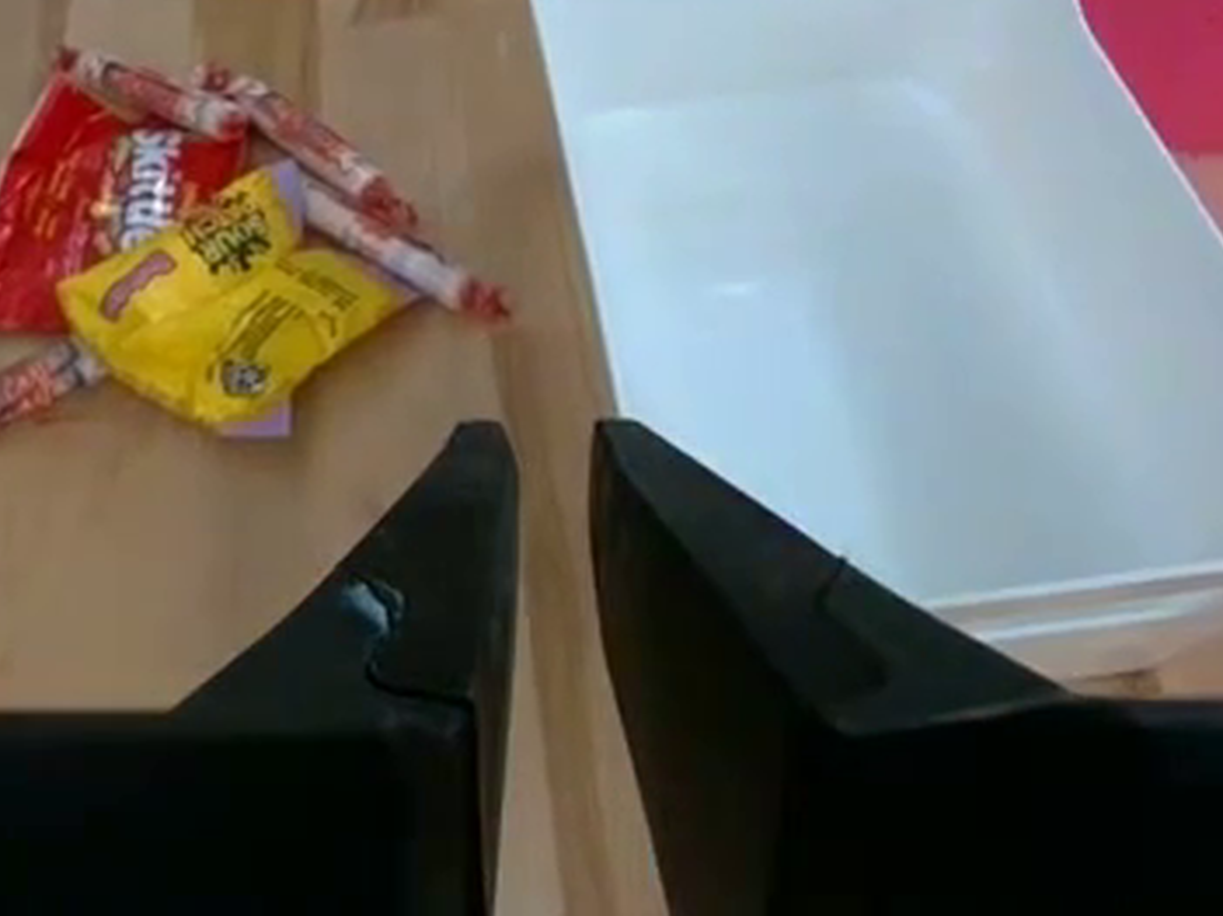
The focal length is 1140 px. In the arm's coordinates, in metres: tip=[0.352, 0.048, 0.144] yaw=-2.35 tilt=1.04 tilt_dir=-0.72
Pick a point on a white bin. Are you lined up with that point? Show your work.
White bin: at (998, 297)
Where the gripper would land, going straight down: (595, 853)
Error right in the image ≈ 0.112 m
Error up in the image ≈ 0.127 m
Image right, in the arm's axes = (cos(yaw), sin(yaw)) = (cos(-2.35), sin(-2.35)) = (-0.703, -0.711)
Image up, in the arm's axes = (-sin(yaw), cos(yaw)) = (0.711, -0.703)
Move = error right · image right + error up · image up = 0.112 · (-0.703, -0.711) + 0.127 · (0.711, -0.703) = (0.012, -0.169) m
New position = tip + move = (0.352, 0.048) + (0.012, -0.169) = (0.364, -0.121) m
Length of the move = √(0.012² + (-0.169)²) = 0.169 m
Lined up (within 0.02 m)? 0.169 ≥ 0.02, so no
